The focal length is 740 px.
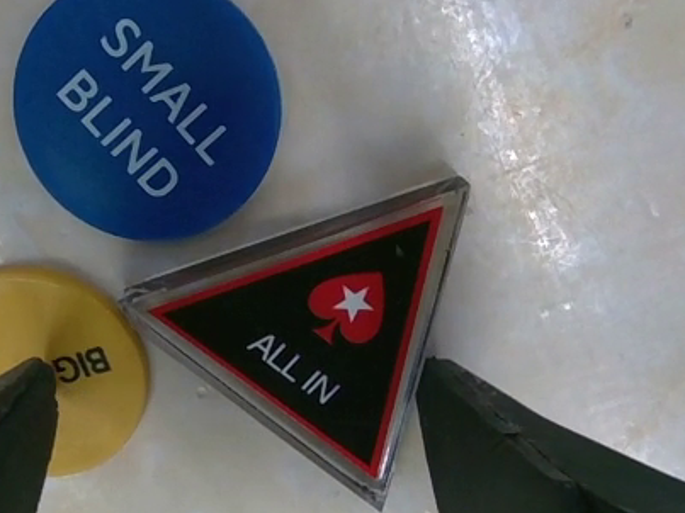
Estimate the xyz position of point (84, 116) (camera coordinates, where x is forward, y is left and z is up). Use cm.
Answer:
(12.9, 4.7, 2.5)

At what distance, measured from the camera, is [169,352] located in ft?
0.471

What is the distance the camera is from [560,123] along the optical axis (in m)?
0.140

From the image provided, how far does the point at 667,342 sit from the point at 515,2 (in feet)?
0.245

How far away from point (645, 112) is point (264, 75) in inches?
2.74

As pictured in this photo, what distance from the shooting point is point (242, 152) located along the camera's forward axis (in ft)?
0.438

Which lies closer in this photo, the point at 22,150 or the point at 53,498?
the point at 22,150

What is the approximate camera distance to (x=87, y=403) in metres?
0.149

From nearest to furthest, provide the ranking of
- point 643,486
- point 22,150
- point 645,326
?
point 643,486, point 22,150, point 645,326

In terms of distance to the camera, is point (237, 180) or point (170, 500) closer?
point (237, 180)

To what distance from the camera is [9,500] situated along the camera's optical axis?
111 millimetres

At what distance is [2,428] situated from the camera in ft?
0.357

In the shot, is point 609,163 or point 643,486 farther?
point 609,163

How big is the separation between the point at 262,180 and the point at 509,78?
48mm

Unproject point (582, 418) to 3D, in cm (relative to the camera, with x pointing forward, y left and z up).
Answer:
(16.0, -5.0, -3.4)

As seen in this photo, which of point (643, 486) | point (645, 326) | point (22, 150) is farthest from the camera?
point (645, 326)

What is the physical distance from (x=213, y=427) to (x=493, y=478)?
0.228ft

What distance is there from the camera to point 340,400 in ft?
0.467

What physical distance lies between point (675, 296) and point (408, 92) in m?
0.067

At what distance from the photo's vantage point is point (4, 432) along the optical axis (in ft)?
0.361

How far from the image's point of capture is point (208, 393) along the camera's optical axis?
153 mm

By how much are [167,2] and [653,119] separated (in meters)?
0.090

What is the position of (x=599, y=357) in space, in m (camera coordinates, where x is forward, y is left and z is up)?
(0.156, -0.052, -0.021)
